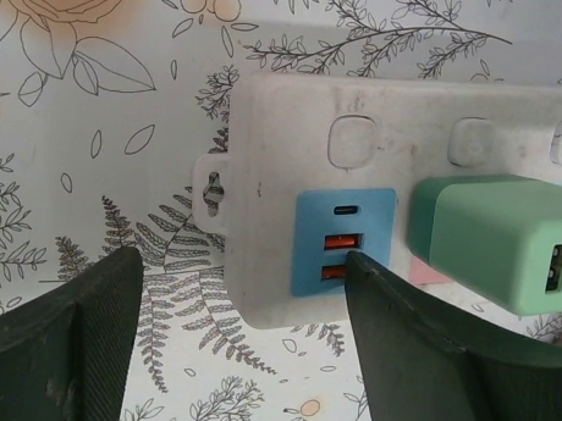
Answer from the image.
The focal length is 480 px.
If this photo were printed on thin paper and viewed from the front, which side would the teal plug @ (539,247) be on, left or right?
Right
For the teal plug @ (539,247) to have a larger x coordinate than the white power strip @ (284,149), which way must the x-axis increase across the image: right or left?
Right
